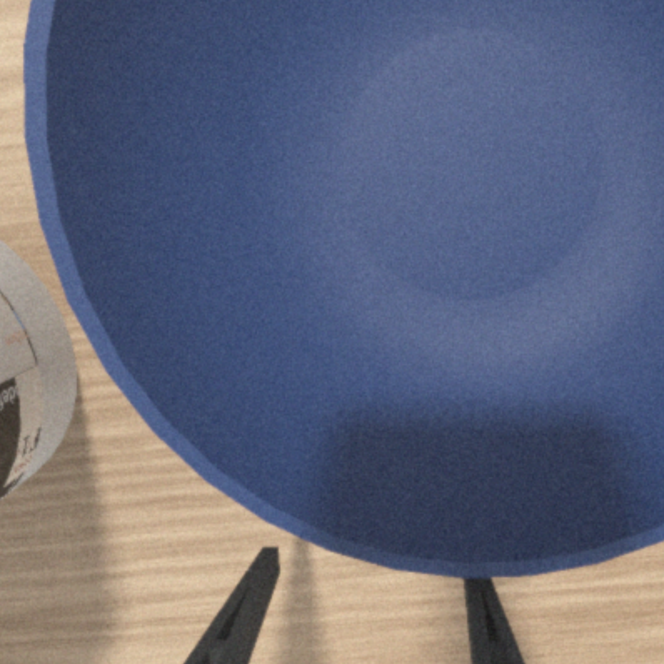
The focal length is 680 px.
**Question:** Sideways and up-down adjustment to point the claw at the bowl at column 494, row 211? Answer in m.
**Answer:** right by 0.025 meters / up by 0.067 meters

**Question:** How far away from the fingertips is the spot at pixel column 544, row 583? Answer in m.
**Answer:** about 0.055 meters

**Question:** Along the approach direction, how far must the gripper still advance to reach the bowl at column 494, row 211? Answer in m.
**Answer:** about 0.024 meters

